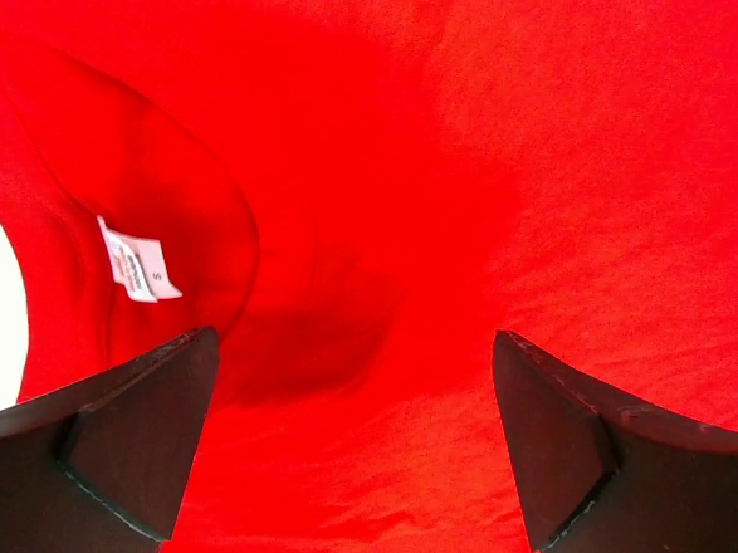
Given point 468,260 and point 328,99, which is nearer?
point 328,99

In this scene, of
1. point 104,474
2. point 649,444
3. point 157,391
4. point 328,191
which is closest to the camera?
point 649,444

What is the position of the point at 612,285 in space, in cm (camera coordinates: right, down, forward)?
(11.3, 0.4, 22.7)

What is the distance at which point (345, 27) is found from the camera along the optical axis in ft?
0.502

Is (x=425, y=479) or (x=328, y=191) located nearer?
(x=328, y=191)

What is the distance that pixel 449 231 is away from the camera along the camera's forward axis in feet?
0.642

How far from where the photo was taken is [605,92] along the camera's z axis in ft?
0.590

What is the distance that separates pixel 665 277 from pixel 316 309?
165 mm

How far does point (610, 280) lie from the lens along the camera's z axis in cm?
22.5

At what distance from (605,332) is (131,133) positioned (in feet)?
0.726

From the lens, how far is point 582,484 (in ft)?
0.276

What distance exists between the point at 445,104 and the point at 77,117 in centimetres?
11.7

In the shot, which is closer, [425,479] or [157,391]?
[157,391]

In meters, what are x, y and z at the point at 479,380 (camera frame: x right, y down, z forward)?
(0.054, 0.050, 0.238)

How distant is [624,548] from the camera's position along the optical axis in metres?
0.073

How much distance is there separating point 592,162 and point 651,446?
155 millimetres

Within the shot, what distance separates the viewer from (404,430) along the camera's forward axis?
243mm

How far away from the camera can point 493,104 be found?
0.174 m

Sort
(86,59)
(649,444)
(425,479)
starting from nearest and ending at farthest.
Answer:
(649,444), (86,59), (425,479)

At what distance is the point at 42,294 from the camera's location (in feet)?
0.567

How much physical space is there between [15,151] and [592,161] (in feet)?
0.656

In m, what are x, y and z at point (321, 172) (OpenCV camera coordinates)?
(-0.017, -0.036, 0.173)

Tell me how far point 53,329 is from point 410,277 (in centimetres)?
13.6
